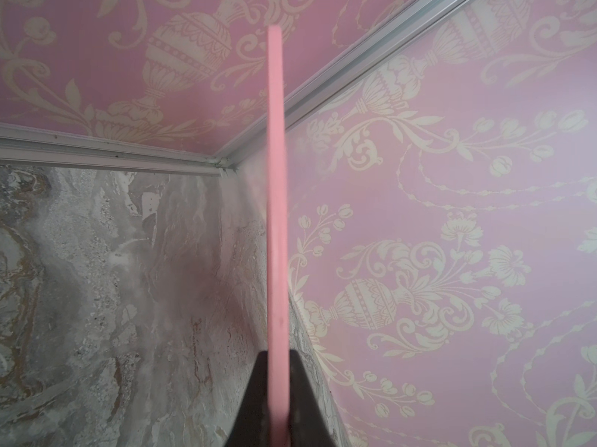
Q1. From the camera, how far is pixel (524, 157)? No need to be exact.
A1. Roughly 334mm

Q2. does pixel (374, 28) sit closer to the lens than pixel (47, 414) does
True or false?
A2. False

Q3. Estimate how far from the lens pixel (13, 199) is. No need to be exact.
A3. Roughly 167mm

